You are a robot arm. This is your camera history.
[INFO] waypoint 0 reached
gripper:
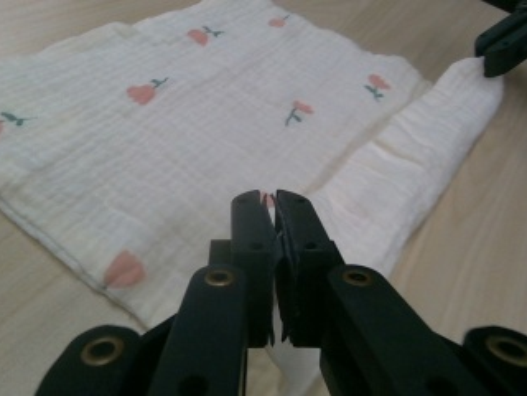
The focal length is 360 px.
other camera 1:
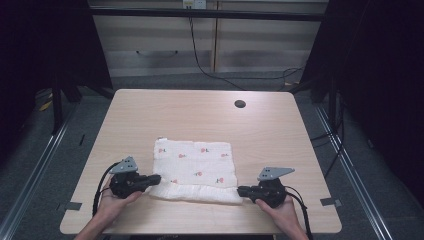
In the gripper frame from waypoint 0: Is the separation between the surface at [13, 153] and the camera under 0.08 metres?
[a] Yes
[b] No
b
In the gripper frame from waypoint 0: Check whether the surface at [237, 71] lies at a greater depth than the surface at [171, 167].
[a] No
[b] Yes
b
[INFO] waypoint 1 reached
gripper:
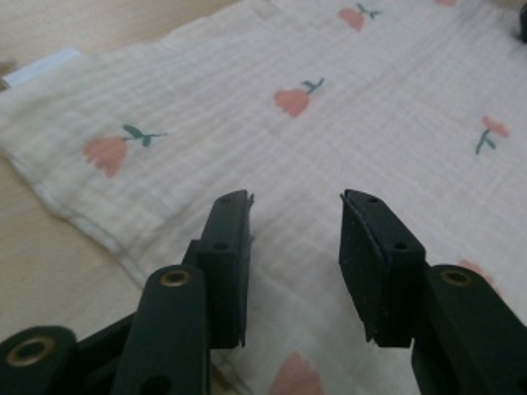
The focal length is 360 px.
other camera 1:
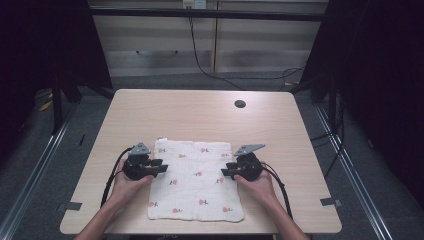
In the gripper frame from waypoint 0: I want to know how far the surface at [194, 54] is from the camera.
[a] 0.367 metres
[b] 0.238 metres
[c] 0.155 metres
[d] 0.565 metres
b
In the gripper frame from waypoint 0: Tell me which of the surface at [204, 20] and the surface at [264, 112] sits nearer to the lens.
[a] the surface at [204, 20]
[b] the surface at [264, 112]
b
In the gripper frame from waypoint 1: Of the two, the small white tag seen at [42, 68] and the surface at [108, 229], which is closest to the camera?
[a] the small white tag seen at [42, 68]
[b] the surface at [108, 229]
b
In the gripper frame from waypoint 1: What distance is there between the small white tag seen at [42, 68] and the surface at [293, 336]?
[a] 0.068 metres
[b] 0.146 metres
b
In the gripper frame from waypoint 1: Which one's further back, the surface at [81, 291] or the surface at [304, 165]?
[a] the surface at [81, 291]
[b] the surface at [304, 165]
b
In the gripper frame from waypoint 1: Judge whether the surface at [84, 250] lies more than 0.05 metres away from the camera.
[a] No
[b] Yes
b
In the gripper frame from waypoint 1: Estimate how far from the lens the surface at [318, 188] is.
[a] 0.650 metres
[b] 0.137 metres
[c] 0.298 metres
b
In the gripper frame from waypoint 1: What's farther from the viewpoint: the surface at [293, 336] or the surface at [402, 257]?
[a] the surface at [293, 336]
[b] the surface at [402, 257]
a
